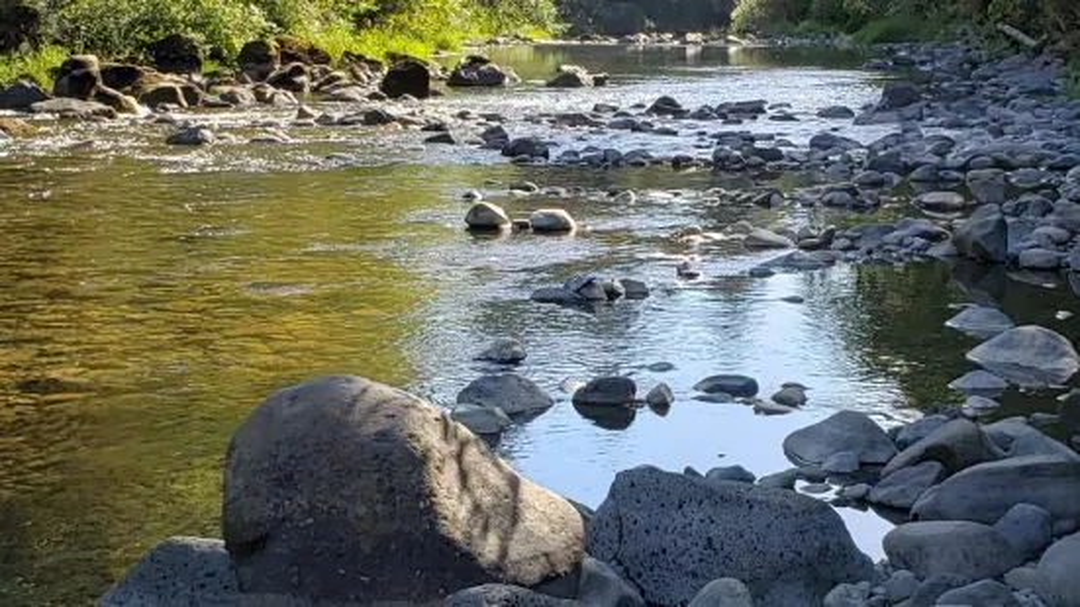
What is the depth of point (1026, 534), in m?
4.16
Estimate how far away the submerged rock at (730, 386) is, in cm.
614.1
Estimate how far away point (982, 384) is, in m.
6.15
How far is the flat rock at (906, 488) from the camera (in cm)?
473.0
